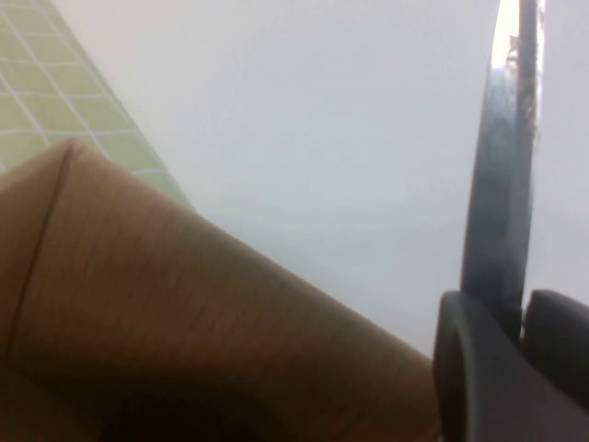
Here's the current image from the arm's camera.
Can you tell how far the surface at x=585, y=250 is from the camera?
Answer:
Close to 0.288 m.
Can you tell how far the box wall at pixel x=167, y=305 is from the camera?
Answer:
Close to 0.201 m.
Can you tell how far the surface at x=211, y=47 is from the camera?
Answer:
Close to 0.481 m.
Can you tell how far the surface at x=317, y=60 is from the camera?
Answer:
Close to 0.411 m.
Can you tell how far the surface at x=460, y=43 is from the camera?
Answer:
Close to 0.345 m.
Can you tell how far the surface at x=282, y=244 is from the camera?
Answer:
Close to 0.420 m.
